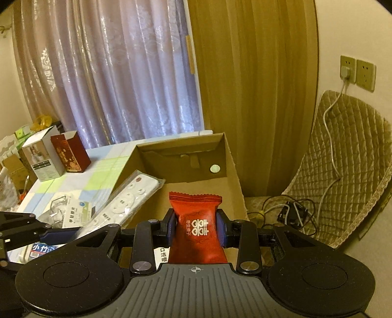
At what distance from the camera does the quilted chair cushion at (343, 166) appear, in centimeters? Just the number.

44.3

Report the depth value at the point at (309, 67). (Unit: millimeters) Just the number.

540

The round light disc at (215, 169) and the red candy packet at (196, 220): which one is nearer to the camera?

red candy packet

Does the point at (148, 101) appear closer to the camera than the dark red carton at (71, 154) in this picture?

no

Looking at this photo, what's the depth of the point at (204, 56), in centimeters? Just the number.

53.6

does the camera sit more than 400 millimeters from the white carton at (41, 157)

yes

